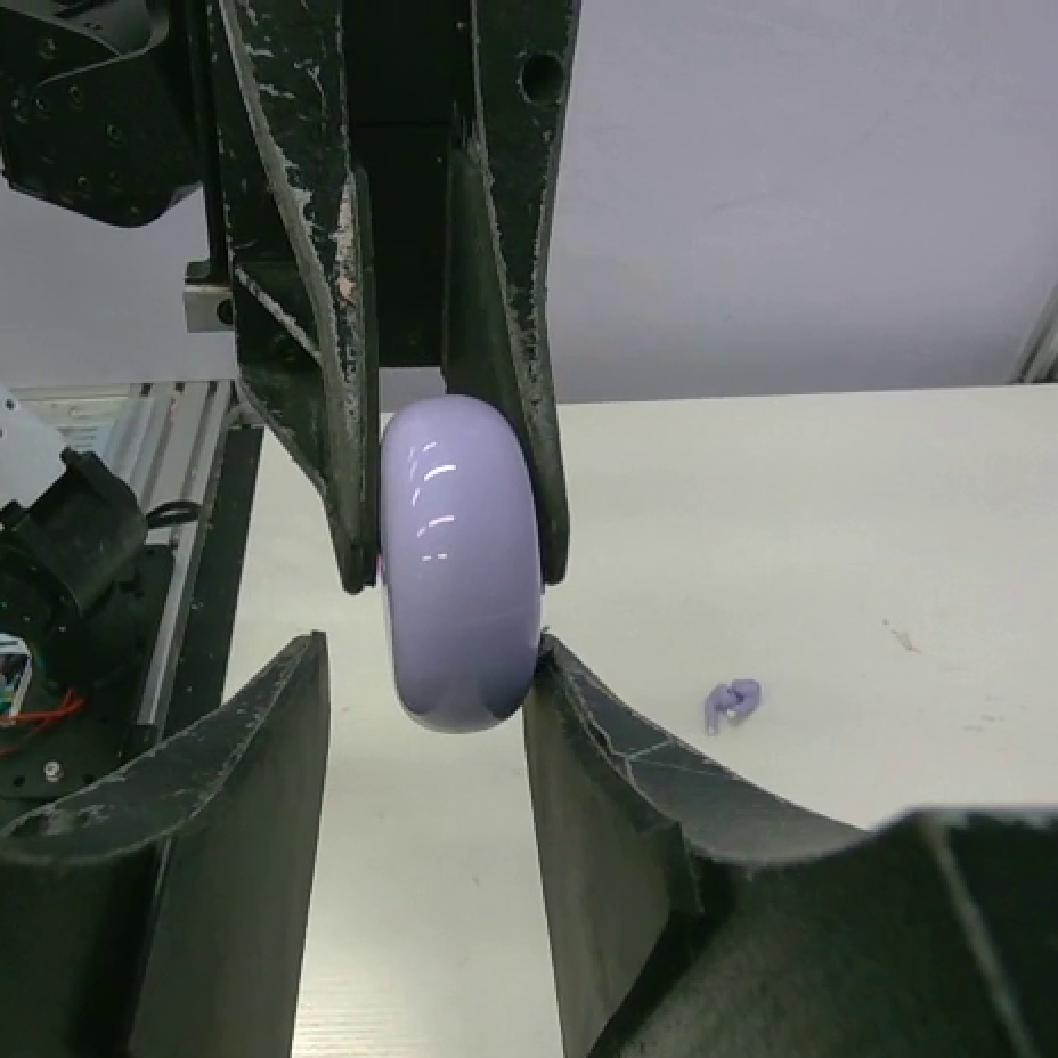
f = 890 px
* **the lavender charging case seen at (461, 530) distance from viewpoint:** 11.1 centimeters
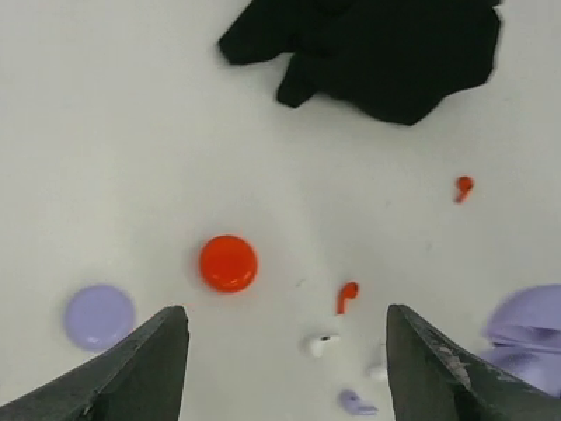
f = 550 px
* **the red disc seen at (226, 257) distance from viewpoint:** 44.5 centimeters
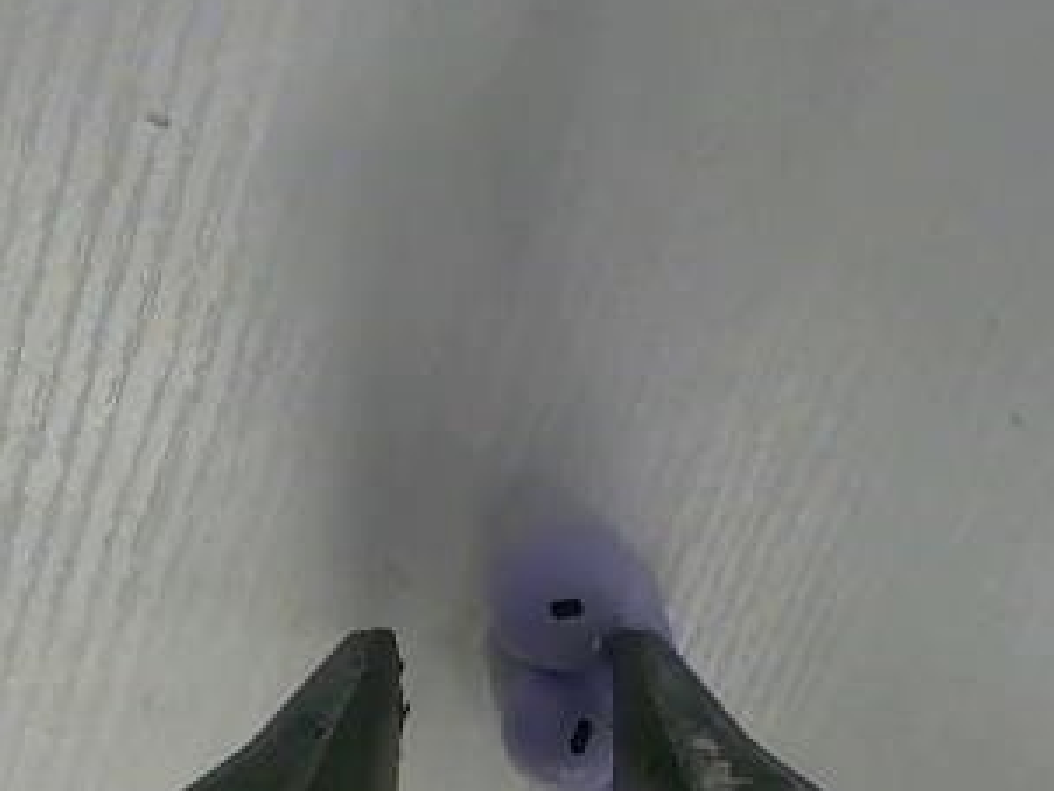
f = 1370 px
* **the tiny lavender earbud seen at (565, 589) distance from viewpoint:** 15.0 centimeters
